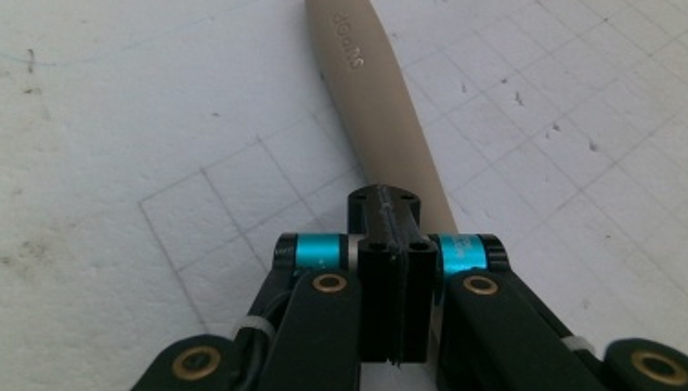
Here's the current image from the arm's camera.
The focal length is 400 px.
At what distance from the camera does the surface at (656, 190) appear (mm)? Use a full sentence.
From where the picture was taken, the surface at (656, 190) is about 134mm away.
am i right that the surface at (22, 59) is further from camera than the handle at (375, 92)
Yes
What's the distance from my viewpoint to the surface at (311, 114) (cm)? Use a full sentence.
The distance between the lens and the surface at (311, 114) is 13.1cm.
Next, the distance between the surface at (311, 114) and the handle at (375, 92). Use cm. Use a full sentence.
The surface at (311, 114) and the handle at (375, 92) are 3.4cm apart.
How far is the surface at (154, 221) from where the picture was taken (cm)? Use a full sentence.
The surface at (154, 221) sits 10.8cm from the camera.
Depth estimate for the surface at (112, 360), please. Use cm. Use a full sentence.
Relative to the camera, the surface at (112, 360) sits at a depth of 9.2cm.
